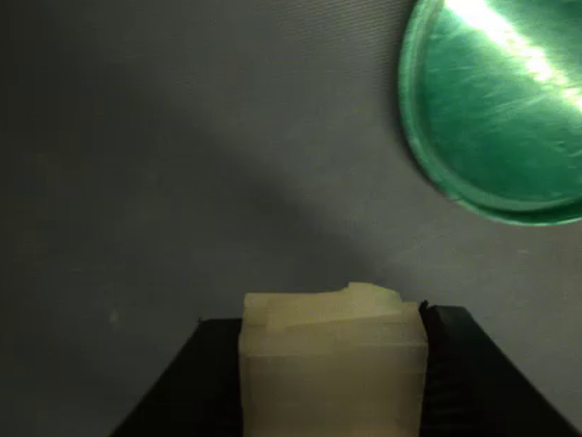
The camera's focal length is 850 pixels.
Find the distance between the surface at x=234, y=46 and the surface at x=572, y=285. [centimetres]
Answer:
~12.2 centimetres.
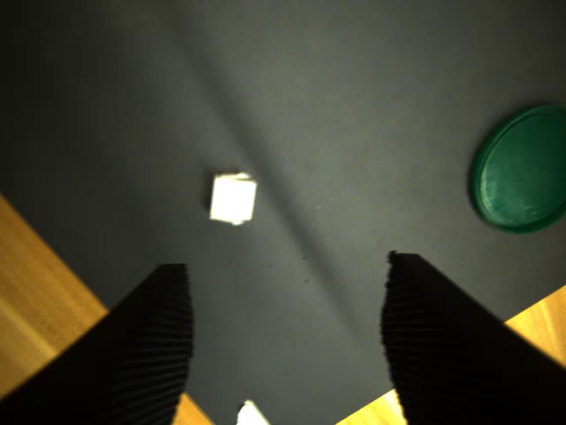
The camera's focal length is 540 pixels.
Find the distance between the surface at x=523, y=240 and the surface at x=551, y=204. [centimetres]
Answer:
~2.7 centimetres.
